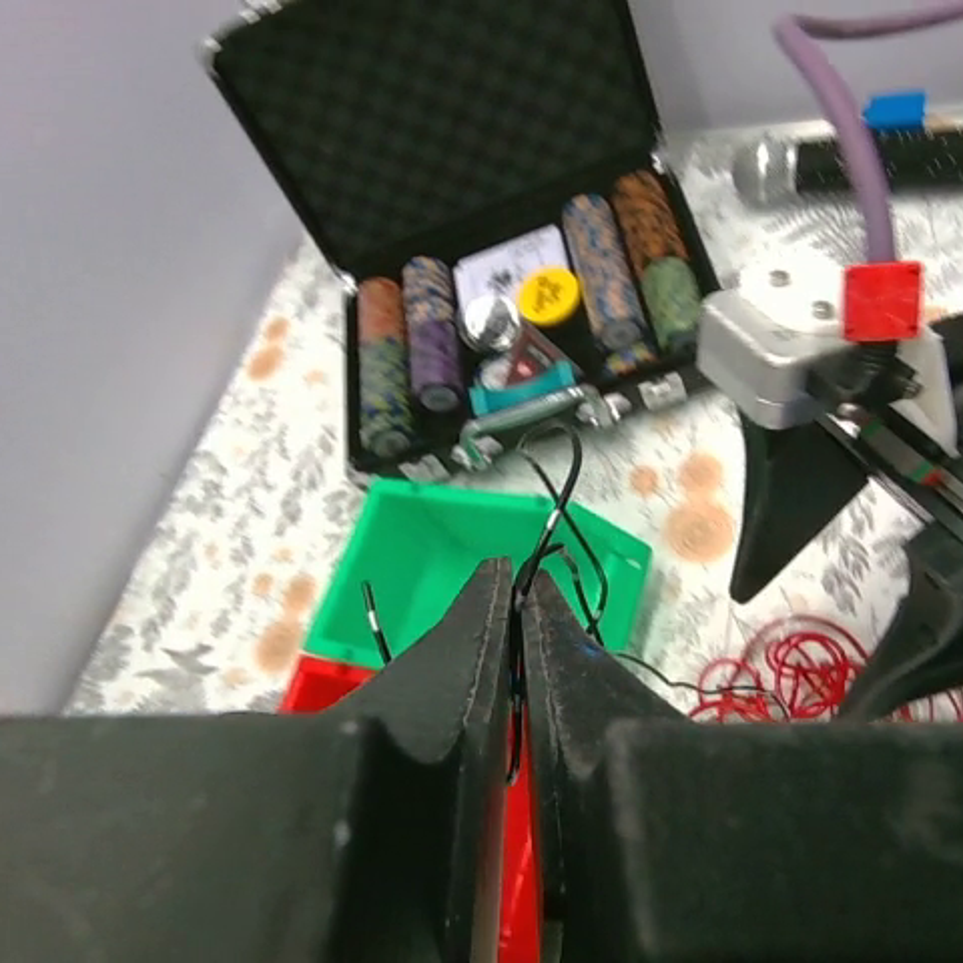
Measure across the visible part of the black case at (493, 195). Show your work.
Physical size ≈ 29.6 cm
Edge pixels: (324, 253), (661, 139)
Apparent size = √((661 − 324)² + (253 − 139)²) = 356 px
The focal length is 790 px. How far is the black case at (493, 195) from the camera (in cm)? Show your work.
Distance = focal length × physical size / apparent size = 790 × 29.6 / 356 = 65.7 cm
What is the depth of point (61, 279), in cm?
59.4
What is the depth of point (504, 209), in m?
0.663
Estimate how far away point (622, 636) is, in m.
0.457
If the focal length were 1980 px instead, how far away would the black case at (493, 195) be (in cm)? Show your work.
Distance = focal length × physical size / apparent size = 1980 × 29.6 / 356 = 164.6 cm
